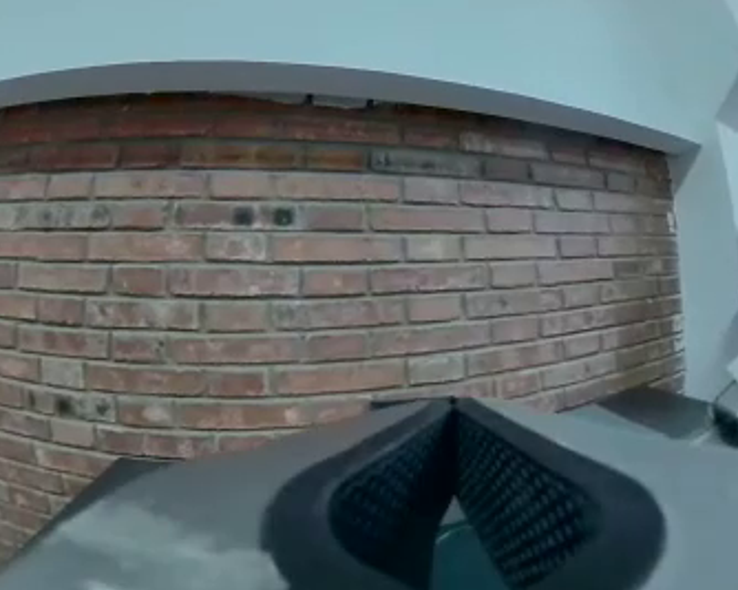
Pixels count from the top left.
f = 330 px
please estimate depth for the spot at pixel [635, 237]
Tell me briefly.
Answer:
From where the picture was taken, the spot at pixel [635, 237] is about 68.3 cm away.
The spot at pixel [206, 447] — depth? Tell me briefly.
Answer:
Looking through the camera, the spot at pixel [206, 447] is about 58.7 cm away.
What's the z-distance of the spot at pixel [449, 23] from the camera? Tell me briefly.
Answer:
The spot at pixel [449, 23] is at a depth of 45.9 cm.
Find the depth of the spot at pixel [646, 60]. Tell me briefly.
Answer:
The spot at pixel [646, 60] sits 51.8 cm from the camera.
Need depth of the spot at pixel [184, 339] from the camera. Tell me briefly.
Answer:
Seen from the camera, the spot at pixel [184, 339] lies at a depth of 57.6 cm.
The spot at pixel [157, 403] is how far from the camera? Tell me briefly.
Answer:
The depth of the spot at pixel [157, 403] is 57.4 cm.
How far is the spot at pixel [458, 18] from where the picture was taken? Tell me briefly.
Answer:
The spot at pixel [458, 18] sits 46.0 cm from the camera.
